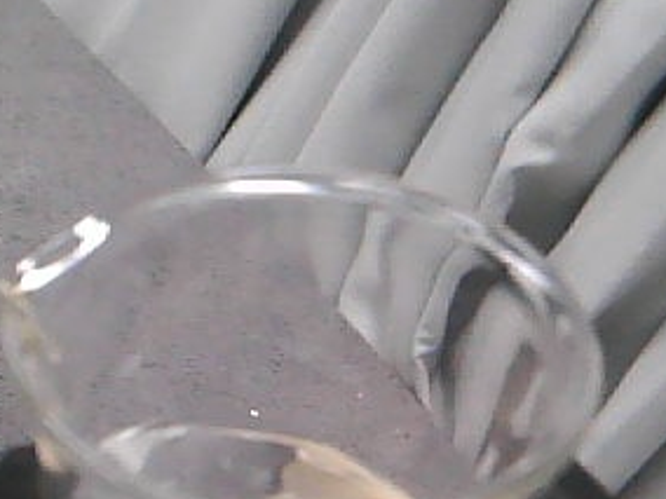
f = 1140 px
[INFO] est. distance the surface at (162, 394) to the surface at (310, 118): 51 cm
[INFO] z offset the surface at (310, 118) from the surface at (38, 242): 12 cm
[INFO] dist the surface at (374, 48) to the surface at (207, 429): 48 cm
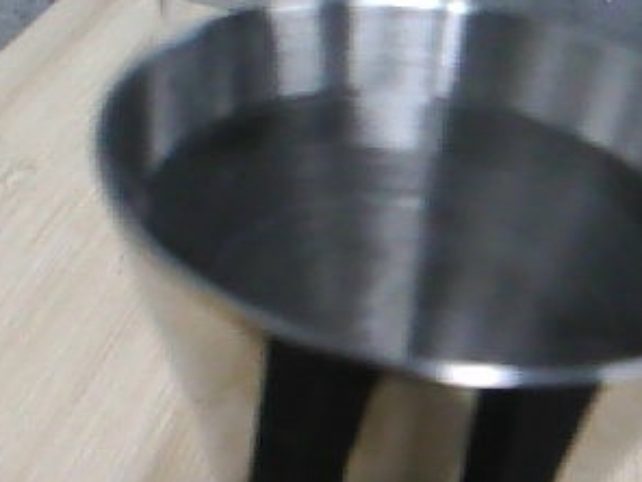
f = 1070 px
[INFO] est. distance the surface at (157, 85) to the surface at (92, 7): 28 cm
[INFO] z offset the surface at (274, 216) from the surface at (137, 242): 3 cm
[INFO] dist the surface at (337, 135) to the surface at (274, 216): 1 cm
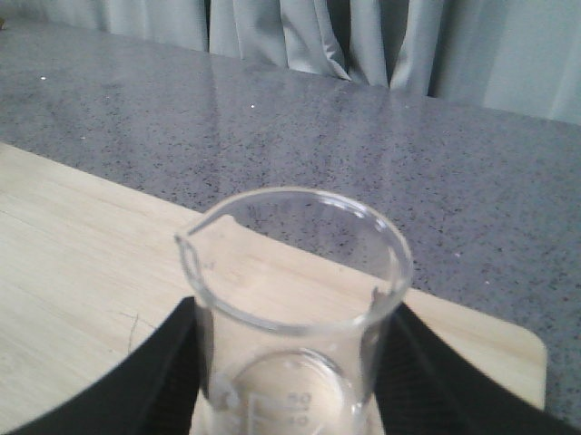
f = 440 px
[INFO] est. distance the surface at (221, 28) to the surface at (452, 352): 54 cm
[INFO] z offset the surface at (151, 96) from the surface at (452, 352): 33 cm
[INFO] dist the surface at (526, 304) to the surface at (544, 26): 31 cm
